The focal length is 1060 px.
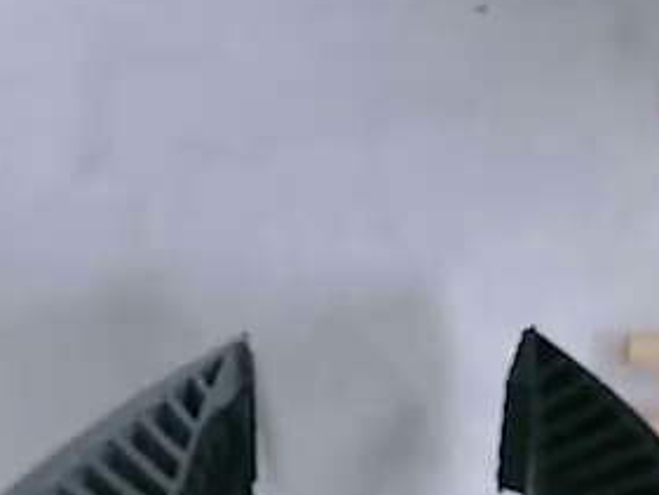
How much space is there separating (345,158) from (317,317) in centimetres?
2.1

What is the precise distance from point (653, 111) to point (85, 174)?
0.241 feet

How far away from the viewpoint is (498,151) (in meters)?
0.137

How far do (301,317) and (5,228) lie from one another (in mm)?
40

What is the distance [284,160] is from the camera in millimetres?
138

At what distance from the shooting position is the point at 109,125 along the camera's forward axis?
0.453 ft

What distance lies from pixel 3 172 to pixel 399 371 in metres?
0.058

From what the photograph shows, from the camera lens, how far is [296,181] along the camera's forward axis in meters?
0.138

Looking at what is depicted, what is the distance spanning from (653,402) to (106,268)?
0.071 m

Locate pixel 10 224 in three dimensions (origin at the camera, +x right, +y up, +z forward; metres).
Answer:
(-0.042, 0.003, 0.138)

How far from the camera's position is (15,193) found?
0.138 meters

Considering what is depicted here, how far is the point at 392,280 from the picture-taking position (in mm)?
138

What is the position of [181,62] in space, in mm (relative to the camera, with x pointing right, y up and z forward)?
(-19, 24, 138)

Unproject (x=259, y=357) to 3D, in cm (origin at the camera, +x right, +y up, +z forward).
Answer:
(-0.9, -1.4, 13.8)

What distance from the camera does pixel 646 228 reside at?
0.137m

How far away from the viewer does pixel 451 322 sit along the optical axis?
0.138 meters

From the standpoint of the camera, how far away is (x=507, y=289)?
0.138m

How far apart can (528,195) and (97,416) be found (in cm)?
6.2
